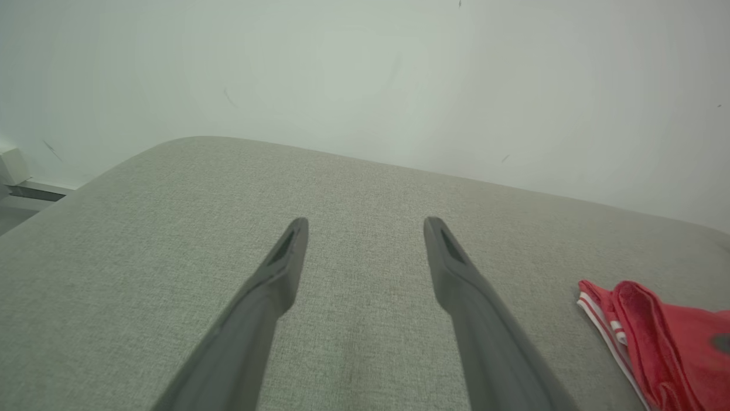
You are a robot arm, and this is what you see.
camera to pixel (617, 359) distance pls
A rough figure will do. Reply in plain English. Answer: It's about 21 cm away.
Depth reading at pixel (375, 86)? A rough figure will do. Reply in plain English. Answer: Estimated at 56 cm.
How far does pixel (634, 166) lie from the point of view of this shot? A rough figure will do. Reply in plain English. Answer: Somewhere near 61 cm.
Give the depth of pixel (580, 21) relative to the camera. A rough figure will do. Reply in plain English. Answer: About 49 cm.
